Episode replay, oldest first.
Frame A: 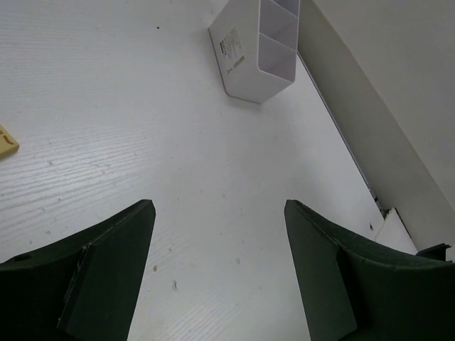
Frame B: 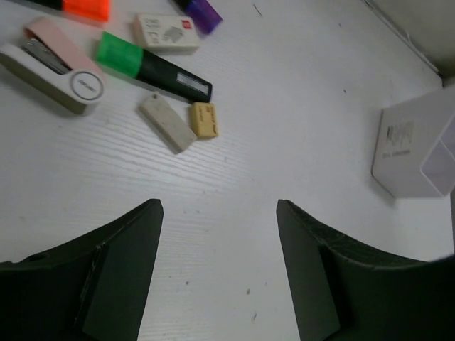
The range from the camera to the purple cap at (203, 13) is 27 cm.
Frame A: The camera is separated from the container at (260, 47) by 42 cm.
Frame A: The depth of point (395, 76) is 62 cm.
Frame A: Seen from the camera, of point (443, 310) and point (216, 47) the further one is point (216, 47).
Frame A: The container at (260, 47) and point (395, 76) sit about 39 cm from each other.
